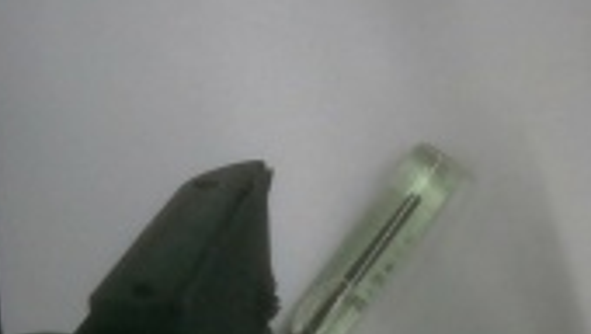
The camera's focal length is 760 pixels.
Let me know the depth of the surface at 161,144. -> ~0.149 metres
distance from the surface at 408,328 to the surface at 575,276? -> ~0.032 metres
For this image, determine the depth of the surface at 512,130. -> ~0.141 metres
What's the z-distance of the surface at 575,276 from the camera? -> ~0.131 metres
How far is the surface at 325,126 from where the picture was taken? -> ~0.146 metres
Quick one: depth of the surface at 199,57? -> ~0.153 metres
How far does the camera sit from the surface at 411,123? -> ~0.144 metres
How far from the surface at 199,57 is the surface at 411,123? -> ~0.044 metres
